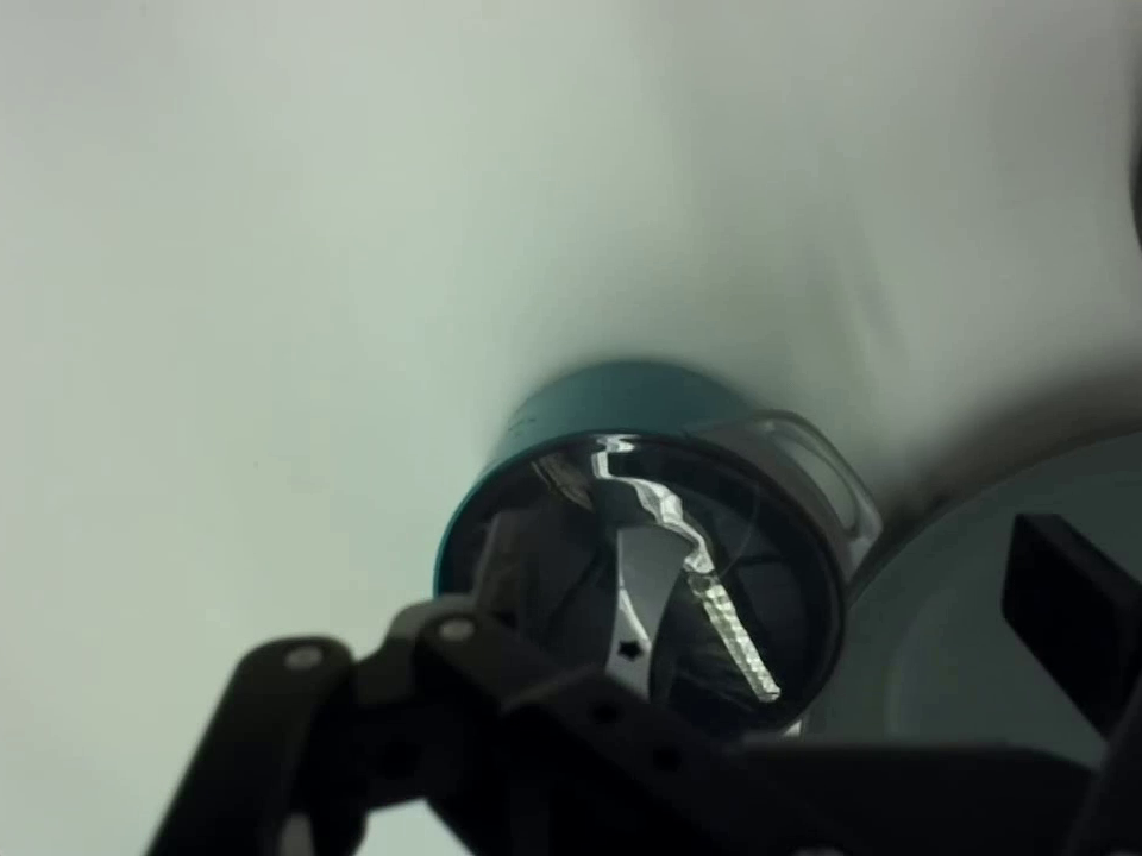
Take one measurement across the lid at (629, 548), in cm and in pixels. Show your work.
Real size ≈ 10.7 cm
Edge pixels: (487, 478), (837, 650)
Apparent size = √((837 - 487)² + (650 - 478)²) = 390 px
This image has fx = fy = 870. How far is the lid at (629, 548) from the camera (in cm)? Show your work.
Distance from the camera = focal length · real size / apparent size = 870 · 10.7 / 390 = 23.9 cm
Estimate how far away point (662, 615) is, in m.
0.224
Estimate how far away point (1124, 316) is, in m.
0.289
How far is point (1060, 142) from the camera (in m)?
0.270
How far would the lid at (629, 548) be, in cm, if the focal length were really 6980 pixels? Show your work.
Distance from the camera = focal length · real size / apparent size = 6980 · 10.7 / 390 = 191.5 cm
